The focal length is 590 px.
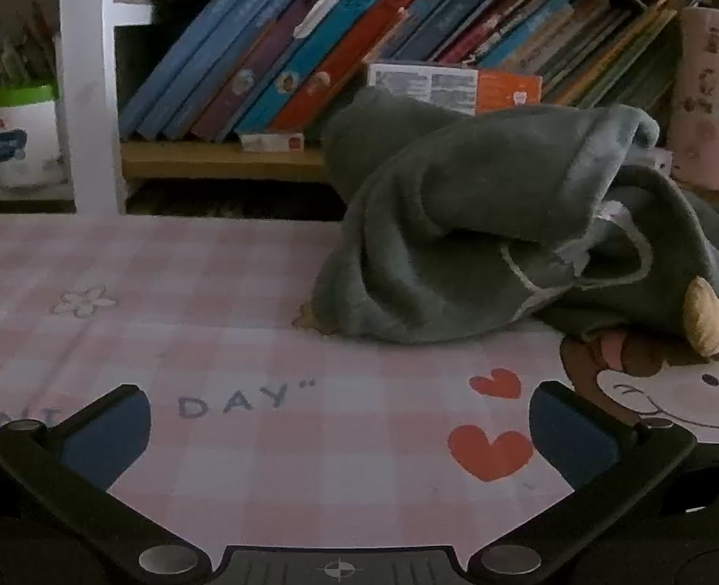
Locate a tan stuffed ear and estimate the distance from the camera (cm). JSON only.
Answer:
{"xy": [709, 318], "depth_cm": 26.0}

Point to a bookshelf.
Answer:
(418, 59)

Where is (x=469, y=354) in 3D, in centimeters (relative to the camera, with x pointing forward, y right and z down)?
(28.6, 5.4, 3.1)

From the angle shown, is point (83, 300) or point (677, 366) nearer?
point (677, 366)

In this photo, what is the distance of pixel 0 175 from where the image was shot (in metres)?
0.48

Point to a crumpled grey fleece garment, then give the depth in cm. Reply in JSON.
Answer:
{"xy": [497, 231], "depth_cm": 27.5}

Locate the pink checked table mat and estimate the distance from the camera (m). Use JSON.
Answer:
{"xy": [105, 318], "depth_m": 0.296}

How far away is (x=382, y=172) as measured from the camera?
0.961 feet

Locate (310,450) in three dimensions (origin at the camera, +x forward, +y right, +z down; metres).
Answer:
(0.219, -0.019, 0.061)

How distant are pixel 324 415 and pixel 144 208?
1.013 feet

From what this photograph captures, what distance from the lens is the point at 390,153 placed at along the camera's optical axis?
12.16 inches

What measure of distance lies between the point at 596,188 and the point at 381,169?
10.9 centimetres

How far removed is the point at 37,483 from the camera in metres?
0.07

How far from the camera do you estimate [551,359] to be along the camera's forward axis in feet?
0.93

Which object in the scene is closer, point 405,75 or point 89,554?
point 89,554

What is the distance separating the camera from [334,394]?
0.25m

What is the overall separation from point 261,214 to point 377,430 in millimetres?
304

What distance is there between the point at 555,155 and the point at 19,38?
1.939 ft

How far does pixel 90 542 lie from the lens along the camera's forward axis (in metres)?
0.06

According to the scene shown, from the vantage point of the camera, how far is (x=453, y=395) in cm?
25.4

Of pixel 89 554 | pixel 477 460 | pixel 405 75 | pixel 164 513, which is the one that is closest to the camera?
pixel 89 554
